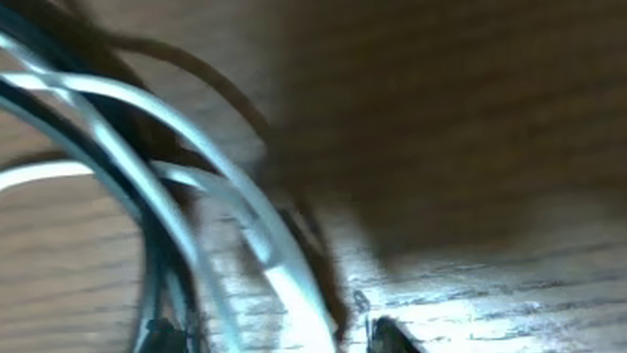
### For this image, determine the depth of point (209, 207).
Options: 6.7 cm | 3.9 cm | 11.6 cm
11.6 cm

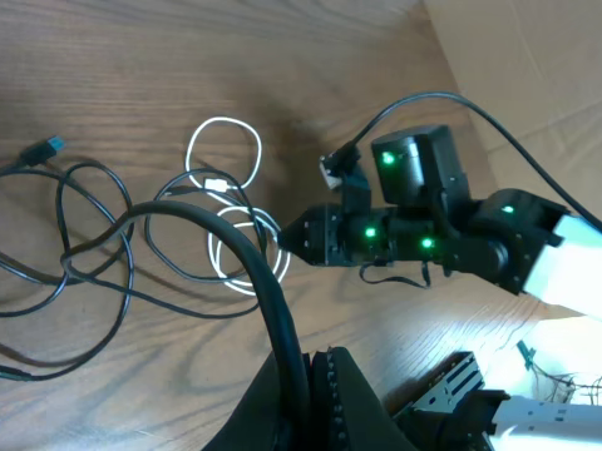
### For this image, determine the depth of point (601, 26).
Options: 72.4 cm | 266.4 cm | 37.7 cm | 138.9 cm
72.4 cm

